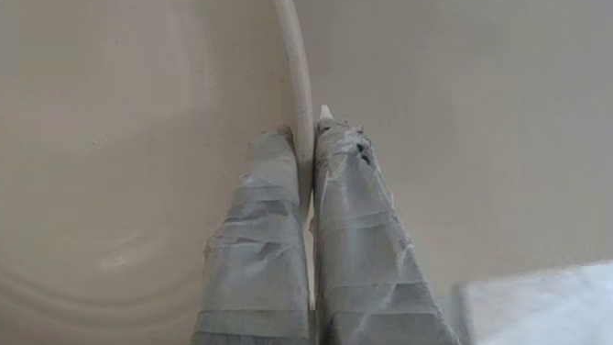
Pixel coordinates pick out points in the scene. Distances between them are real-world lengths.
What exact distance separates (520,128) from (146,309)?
141mm

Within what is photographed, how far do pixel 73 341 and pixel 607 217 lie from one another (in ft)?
0.63

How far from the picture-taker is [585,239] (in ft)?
0.69

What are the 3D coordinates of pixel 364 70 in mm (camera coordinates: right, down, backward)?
(18, -33, -189)

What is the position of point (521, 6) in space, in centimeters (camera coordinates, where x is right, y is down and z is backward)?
(6.4, -4.9, -17.9)

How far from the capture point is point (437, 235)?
0.21 m

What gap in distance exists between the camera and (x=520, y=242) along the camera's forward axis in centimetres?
21.3

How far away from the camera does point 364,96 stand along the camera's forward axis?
19.3 cm

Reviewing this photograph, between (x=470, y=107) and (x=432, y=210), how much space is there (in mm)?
39

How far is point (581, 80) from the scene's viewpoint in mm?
187

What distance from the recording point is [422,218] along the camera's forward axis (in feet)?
0.69

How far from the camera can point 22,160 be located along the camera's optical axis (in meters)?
0.21

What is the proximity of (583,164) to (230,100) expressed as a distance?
117 millimetres

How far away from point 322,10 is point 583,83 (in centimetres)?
8.3

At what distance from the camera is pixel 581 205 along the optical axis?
0.673 feet

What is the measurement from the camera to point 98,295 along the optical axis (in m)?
0.21

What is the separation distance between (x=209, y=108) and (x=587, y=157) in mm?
123

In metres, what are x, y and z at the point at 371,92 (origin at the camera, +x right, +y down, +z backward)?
(0.021, -0.026, -0.192)
